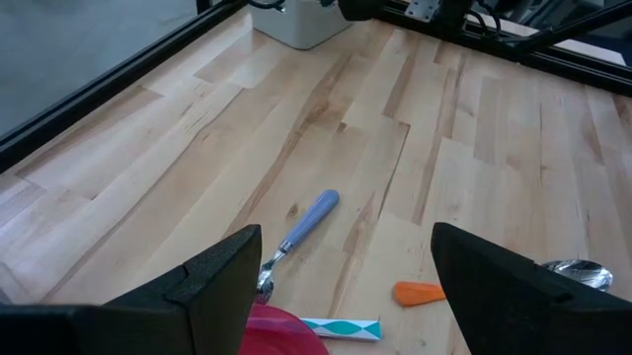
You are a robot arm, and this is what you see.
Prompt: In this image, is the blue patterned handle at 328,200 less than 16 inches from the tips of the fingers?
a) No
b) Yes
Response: b)

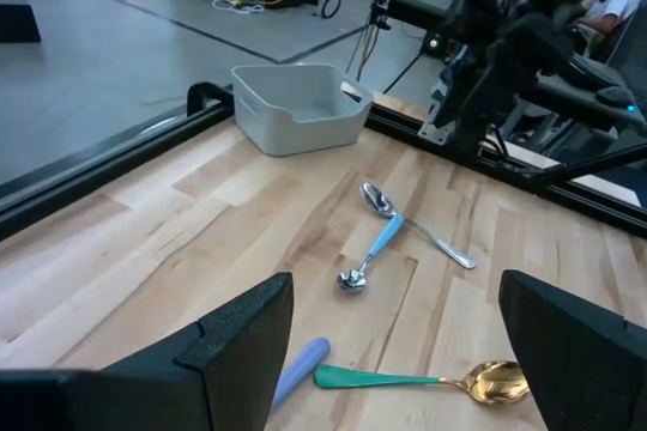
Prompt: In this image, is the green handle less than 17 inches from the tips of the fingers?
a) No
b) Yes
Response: b)

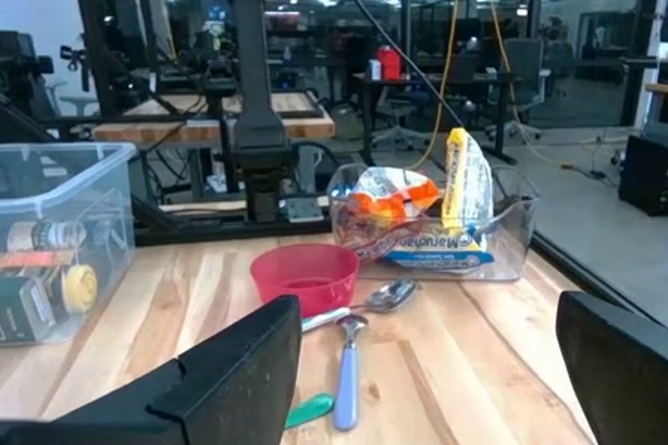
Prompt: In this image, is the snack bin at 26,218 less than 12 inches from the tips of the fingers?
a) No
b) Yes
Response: a)

